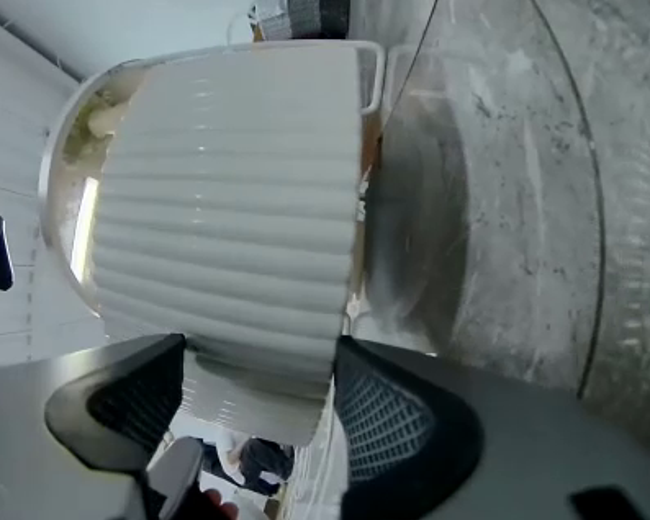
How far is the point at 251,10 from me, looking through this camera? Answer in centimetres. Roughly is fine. Around 110 centimetres
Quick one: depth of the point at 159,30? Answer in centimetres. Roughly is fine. Around 111 centimetres
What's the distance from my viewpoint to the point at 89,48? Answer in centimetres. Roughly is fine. Around 103 centimetres
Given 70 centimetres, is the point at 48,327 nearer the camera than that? No
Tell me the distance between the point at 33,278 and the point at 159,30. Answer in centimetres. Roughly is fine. Around 279 centimetres
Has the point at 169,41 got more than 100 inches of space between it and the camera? No
